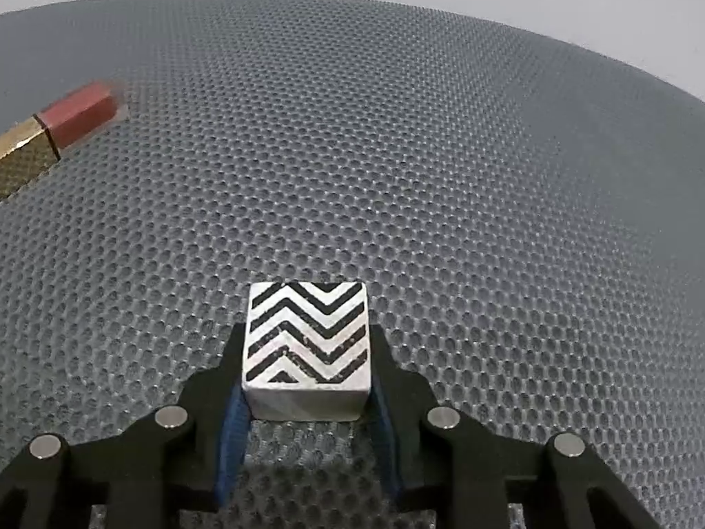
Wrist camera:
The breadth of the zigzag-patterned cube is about 30 mm.
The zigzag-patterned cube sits 102 mm from the camera.
